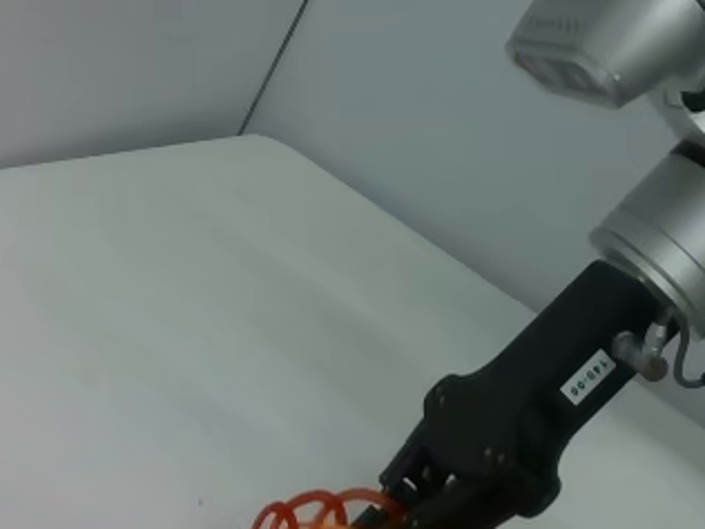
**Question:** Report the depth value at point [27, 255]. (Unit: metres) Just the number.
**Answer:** 0.637

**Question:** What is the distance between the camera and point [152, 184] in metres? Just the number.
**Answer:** 0.782

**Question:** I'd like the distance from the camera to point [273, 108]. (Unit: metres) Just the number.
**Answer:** 0.929

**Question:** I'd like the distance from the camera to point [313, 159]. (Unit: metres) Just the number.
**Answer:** 0.935

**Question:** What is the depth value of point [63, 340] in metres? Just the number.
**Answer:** 0.586

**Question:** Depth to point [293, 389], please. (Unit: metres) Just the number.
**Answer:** 0.643

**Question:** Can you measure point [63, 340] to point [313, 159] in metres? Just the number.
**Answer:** 0.377

